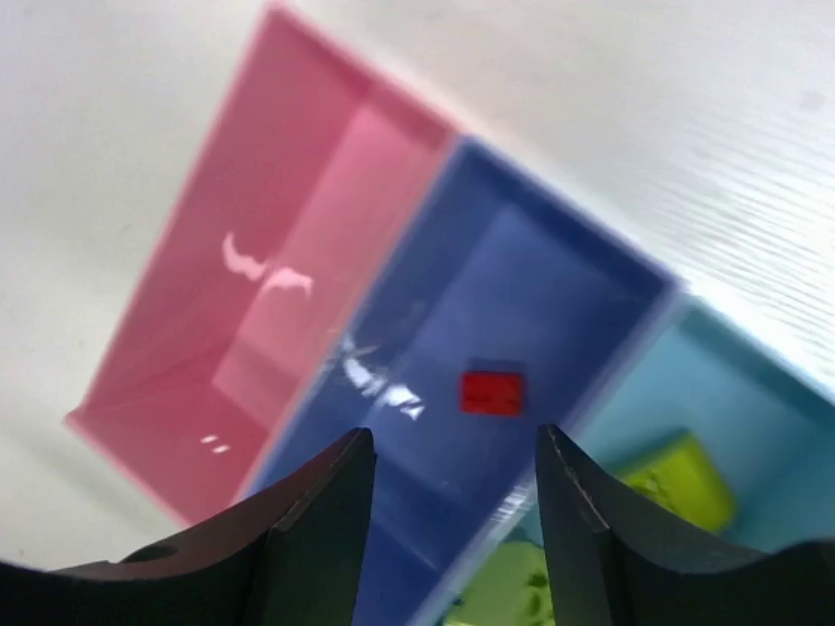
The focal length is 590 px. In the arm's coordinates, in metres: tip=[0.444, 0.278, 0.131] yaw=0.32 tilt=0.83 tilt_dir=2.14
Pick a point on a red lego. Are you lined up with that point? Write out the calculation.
Red lego: at (490, 392)
Going straight down, the gripper lands at: (520, 394)
Gap right in the image ~ -0.012 m
Gap up in the image ~ 0.001 m
Image right, in the arm's axes = (cos(yaw), sin(yaw)) = (cos(0.32), sin(0.32)) = (0.949, 0.315)
Image up, in the arm's axes = (-sin(yaw), cos(yaw)) = (-0.315, 0.949)
Move = gap right * image right + gap up * image up = -0.012 * (0.949, 0.315) + 0.001 * (-0.315, 0.949) = (-0.012, -0.003) m
Goal = tip + move = (0.444, 0.278) + (-0.012, -0.003) = (0.432, 0.275) m
Length of the move = sqrt((-0.012)**2 + (-0.003)**2) = 0.012 m
Lined up (within 0.02 m)? 0.012 < 0.02, so yes
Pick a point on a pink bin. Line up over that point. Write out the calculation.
Pink bin: at (320, 160)
Going straight down, the gripper lands at: (520, 394)
Gap right in the image ~ -0.082 m
Gap up in the image ~ 0.097 m
Image right, in the arm's axes = (cos(yaw), sin(yaw)) = (cos(0.32), sin(0.32)) = (0.949, 0.315)
Image up, in the arm's axes = (-sin(yaw), cos(yaw)) = (-0.315, 0.949)
Move = gap right * image right + gap up * image up = -0.082 * (0.949, 0.315) + 0.097 * (-0.315, 0.949) = (-0.108, 0.066) m
Goal = tip + move = (0.444, 0.278) + (-0.108, 0.066) = (0.336, 0.344) m
Length of the move = sqrt((-0.108)**2 + 0.066**2) = 0.127 m
Lined up to begin with (within 0.02 m)? 0.127 >= 0.02, so no
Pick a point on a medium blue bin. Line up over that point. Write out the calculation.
Medium blue bin: at (499, 280)
Going straight down, the gripper lands at: (520, 394)
Gap right in the image ~ -0.009 m
Gap up in the image ~ 0.045 m
Image right, in the arm's axes = (cos(yaw), sin(yaw)) = (cos(0.32), sin(0.32)) = (0.949, 0.315)
Image up, in the arm's axes = (-sin(yaw), cos(yaw)) = (-0.315, 0.949)
Move = gap right * image right + gap up * image up = -0.009 * (0.949, 0.315) + 0.045 * (-0.315, 0.949) = (-0.023, 0.040) m
Goal = tip + move = (0.444, 0.278) + (-0.023, 0.040) = (0.421, 0.318) m
Length of the move = sqrt((-0.023)**2 + 0.040**2) = 0.046 m
Lined up to begin with (within 0.02 m)? 0.046 >= 0.02, so no
